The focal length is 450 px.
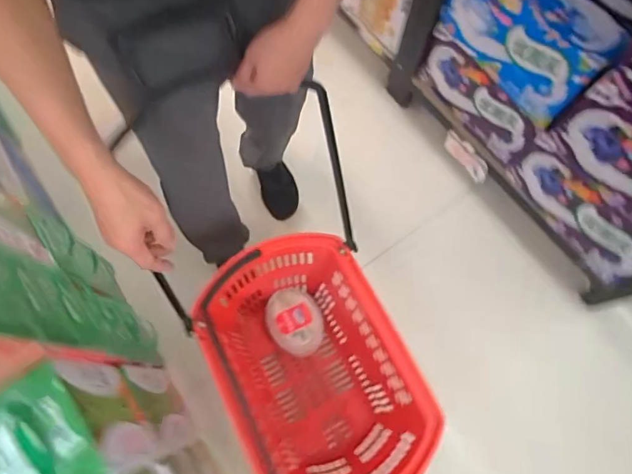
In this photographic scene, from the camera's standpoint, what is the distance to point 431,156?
4.433ft

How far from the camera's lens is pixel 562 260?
1346 mm

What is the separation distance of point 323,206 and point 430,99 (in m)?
0.431

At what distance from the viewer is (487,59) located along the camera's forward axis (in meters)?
0.956

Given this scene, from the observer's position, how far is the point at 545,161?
1.012 metres

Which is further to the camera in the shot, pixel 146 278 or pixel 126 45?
pixel 146 278

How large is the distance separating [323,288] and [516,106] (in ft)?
1.984

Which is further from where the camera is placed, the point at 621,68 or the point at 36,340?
the point at 621,68

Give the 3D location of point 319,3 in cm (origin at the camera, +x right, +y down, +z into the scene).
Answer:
(0.4, -25.7, 47.9)

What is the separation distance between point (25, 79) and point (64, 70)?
0.115 feet

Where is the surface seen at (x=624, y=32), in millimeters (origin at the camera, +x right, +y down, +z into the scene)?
(561, -374, 799)

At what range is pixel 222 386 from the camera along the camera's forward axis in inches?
30.85

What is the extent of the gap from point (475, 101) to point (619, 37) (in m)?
0.351

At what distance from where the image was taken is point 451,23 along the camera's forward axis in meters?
1.022

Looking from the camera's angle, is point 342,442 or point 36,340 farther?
point 342,442

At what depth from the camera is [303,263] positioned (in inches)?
38.52

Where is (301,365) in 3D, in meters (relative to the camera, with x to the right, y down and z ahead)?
(-0.036, 0.316, 1.149)

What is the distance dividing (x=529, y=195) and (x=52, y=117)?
1040 mm

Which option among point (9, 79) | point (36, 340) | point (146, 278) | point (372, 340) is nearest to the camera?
point (9, 79)

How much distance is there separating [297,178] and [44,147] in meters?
0.749

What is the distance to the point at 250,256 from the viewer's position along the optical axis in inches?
34.01

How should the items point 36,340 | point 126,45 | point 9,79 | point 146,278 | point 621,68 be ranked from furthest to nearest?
1. point 146,278
2. point 621,68
3. point 36,340
4. point 126,45
5. point 9,79

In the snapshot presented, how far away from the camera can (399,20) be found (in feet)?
3.809
